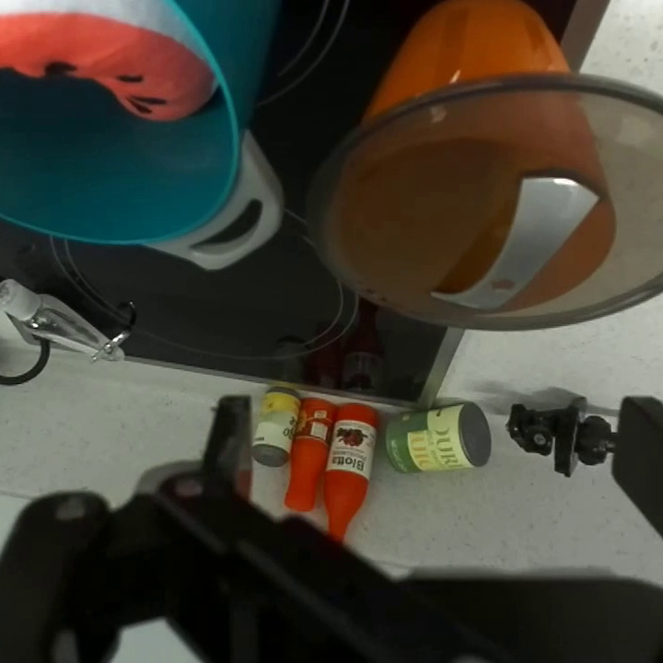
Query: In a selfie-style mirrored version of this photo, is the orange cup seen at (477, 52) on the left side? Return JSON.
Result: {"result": "yes"}
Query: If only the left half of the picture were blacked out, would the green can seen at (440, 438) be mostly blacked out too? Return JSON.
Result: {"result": "no"}
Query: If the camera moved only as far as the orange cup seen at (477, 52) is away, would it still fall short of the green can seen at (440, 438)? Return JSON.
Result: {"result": "yes"}
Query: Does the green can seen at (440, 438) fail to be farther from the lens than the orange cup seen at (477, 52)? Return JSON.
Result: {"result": "no"}
